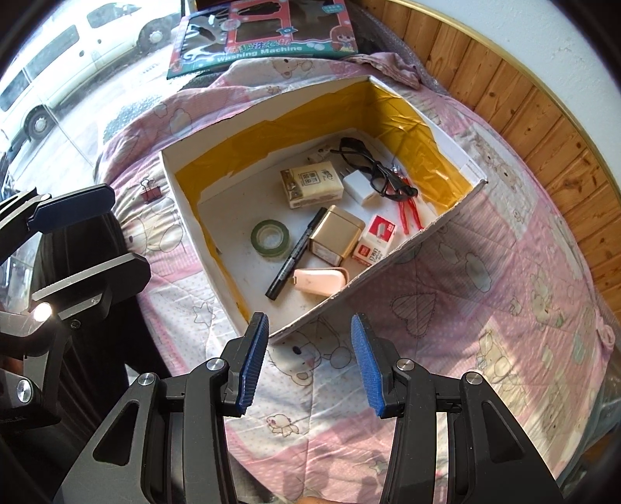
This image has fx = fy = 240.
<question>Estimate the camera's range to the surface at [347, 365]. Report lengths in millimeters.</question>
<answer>256 mm.</answer>
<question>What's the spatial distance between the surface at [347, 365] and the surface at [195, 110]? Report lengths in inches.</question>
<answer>20.1 in.</answer>
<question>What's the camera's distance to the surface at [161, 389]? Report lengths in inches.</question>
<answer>2.4 in.</answer>
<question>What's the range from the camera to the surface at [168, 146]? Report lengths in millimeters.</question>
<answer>206 mm.</answer>
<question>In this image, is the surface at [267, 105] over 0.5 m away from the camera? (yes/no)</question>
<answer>No.</answer>
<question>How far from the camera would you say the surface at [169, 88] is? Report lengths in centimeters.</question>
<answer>39.1 cm.</answer>
